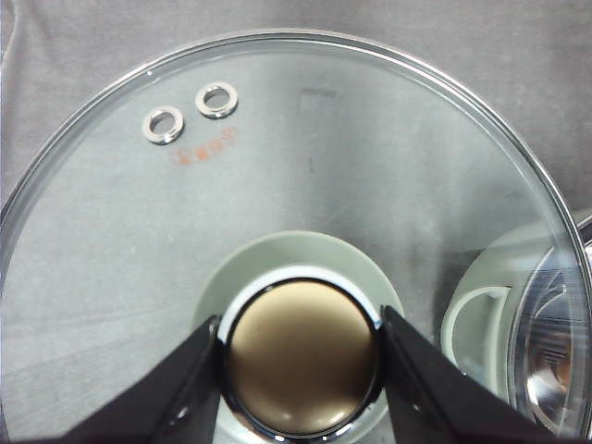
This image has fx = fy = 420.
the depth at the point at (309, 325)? Maybe 10.7 cm.
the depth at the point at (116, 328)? Maybe 40.9 cm.
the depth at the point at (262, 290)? Maybe 10.9 cm.
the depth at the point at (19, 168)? Maybe 42.4 cm.
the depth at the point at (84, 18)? Maybe 45.9 cm.
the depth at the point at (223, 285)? Maybe 13.0 cm.
